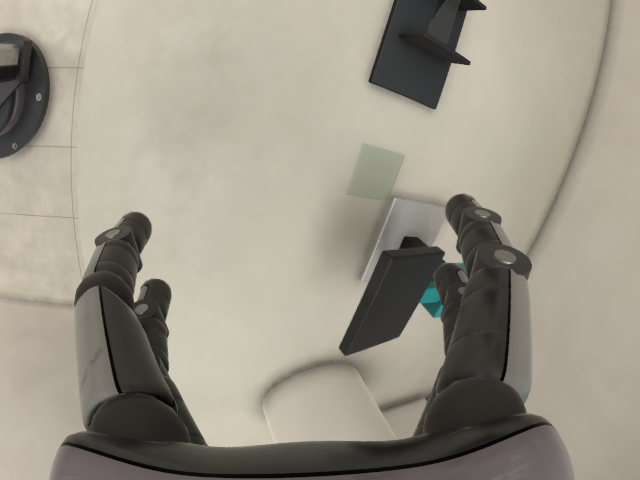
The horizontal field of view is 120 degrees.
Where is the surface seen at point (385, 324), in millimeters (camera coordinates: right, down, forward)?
(59, 76, 264)

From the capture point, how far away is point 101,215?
0.235m

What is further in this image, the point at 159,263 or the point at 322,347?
the point at 322,347

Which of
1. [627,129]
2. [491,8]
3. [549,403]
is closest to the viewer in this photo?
[491,8]

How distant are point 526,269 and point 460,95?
0.319 m

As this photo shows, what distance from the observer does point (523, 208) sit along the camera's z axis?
48.0cm

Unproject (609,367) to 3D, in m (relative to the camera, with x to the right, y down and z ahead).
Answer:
(0.559, 0.246, 0.363)

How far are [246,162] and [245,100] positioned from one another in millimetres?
57

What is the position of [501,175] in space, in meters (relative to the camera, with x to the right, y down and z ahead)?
(0.280, -0.100, 0.408)

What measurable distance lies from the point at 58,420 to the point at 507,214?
145.6 centimetres

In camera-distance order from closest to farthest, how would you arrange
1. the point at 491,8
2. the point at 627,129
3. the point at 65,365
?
the point at 491,8 → the point at 627,129 → the point at 65,365

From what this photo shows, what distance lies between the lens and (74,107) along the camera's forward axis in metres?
0.778

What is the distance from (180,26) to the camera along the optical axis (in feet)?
0.602

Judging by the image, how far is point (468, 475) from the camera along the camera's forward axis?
0.025 meters

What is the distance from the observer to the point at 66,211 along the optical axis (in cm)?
94.4

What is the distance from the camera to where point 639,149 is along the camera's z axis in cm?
33.0

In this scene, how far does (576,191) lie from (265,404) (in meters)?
0.728

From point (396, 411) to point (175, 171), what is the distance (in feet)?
2.437

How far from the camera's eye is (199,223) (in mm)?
280

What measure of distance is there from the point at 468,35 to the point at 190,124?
316 millimetres

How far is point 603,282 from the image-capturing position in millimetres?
407

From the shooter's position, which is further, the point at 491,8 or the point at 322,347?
the point at 322,347
